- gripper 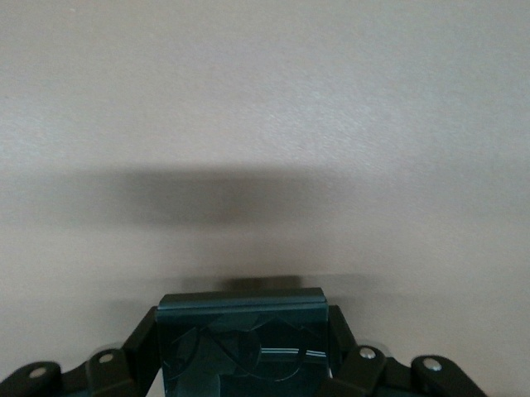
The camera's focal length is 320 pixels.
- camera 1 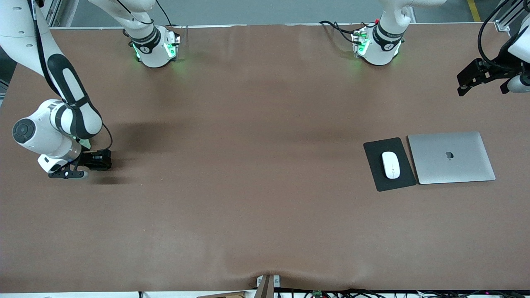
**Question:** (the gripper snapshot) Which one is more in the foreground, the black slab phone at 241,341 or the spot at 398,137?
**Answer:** The closer one is the black slab phone at 241,341.

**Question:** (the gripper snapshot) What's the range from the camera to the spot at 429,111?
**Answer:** About 14.9 cm from the camera.

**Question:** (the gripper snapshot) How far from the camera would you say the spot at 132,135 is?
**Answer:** 15.2 cm.

